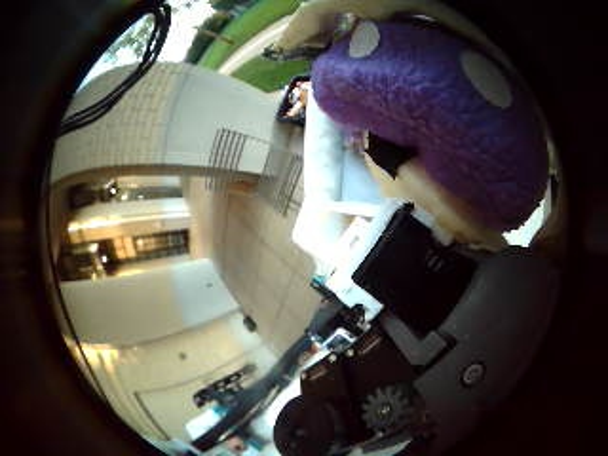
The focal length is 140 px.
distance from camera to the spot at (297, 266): 5 ft
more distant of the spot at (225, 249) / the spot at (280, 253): the spot at (225, 249)
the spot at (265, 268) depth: 6 ft
